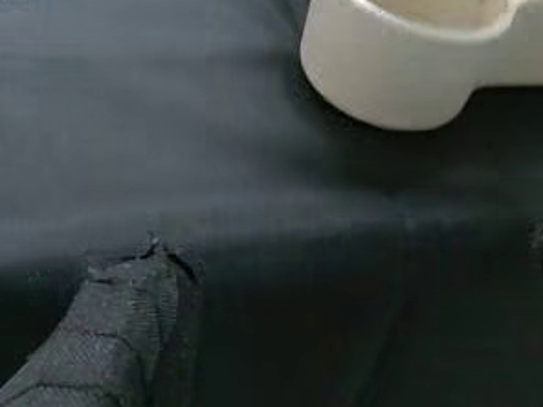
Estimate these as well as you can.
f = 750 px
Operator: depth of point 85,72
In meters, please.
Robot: Point 85,72 sits about 0.223 m away.
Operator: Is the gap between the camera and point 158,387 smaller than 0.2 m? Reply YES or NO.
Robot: YES
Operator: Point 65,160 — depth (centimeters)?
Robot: About 20.1 cm from the camera.
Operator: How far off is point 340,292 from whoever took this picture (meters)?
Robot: Point 340,292 sits about 0.216 m away.
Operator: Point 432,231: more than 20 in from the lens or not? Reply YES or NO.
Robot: NO
